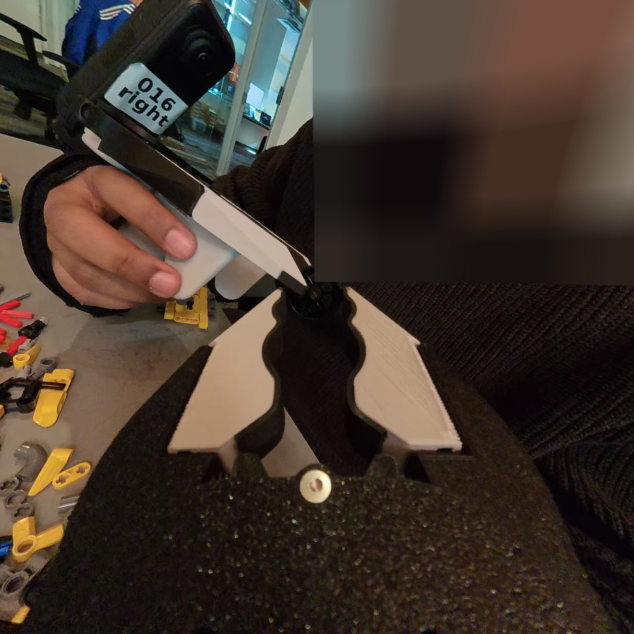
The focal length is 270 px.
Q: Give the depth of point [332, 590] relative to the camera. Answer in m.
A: 0.040m
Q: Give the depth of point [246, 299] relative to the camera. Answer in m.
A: 0.515m
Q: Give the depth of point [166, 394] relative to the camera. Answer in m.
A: 0.075m
